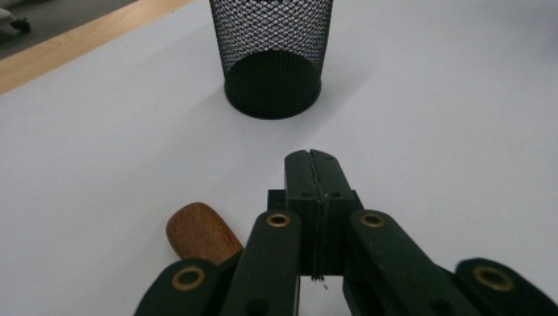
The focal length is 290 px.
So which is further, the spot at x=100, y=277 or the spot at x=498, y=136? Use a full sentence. Seen from the camera, of the spot at x=100, y=277 and the spot at x=498, y=136 the further one is the spot at x=498, y=136.
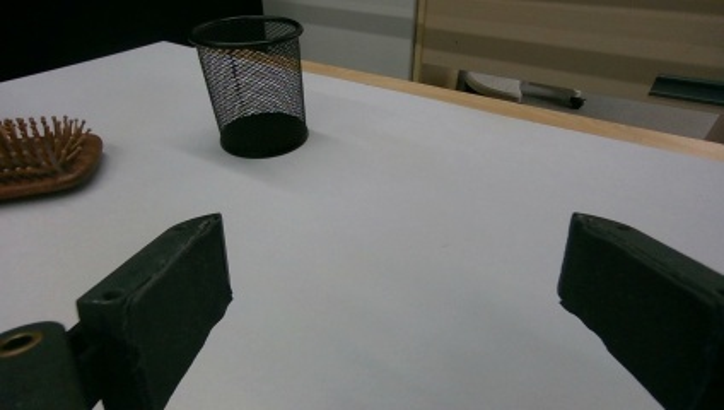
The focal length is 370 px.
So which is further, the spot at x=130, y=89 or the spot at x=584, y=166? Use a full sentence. Seen from the camera, of the spot at x=130, y=89 and the spot at x=584, y=166 the further one is the spot at x=130, y=89.
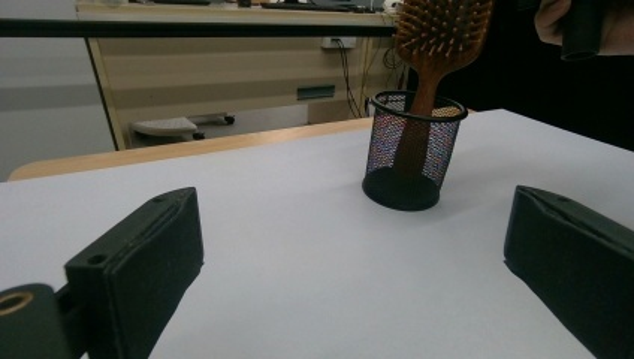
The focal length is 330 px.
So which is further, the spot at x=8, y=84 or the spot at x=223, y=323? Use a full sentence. Seen from the camera, of the spot at x=8, y=84 and the spot at x=223, y=323 the further one is the spot at x=8, y=84.
